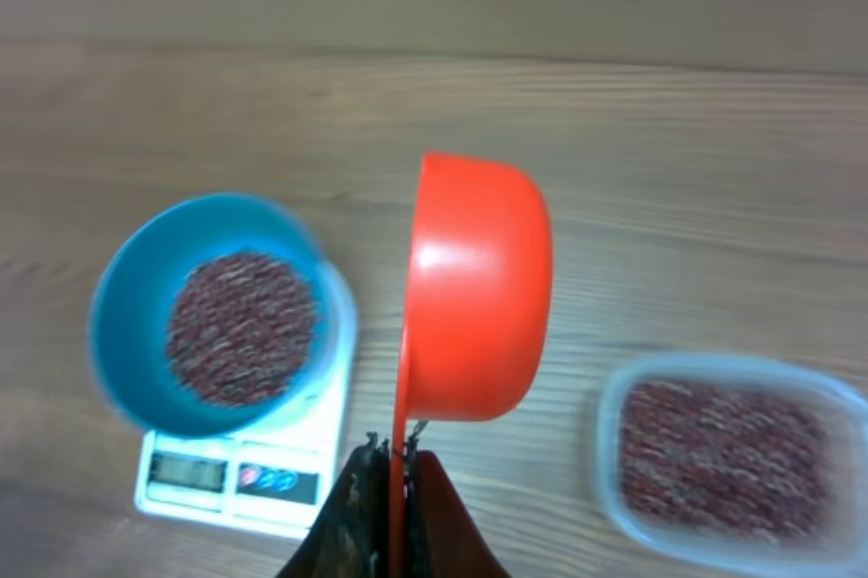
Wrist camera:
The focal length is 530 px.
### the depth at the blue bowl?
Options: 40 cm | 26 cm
40 cm

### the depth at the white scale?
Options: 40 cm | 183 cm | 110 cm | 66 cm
40 cm

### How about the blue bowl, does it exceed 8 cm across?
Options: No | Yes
Yes

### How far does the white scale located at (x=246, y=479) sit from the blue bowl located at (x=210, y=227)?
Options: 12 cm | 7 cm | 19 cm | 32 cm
19 cm

